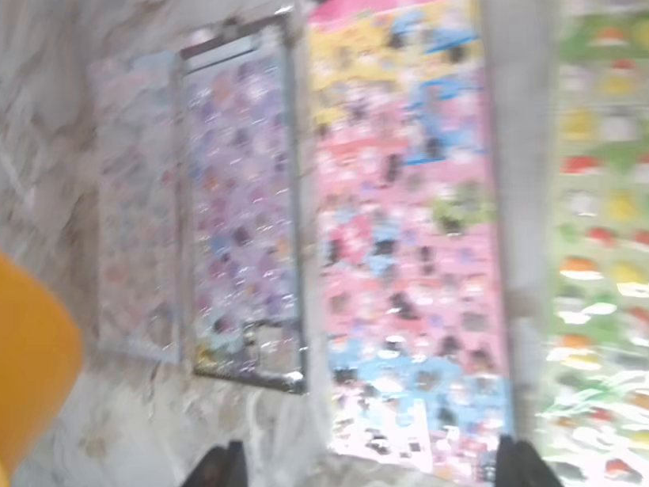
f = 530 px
depth at pixel (76,291) (m): 0.450
pixel (170,271) depth (m): 0.363
pixel (76,291) ↔ pixel (521,467) distance (m): 0.427
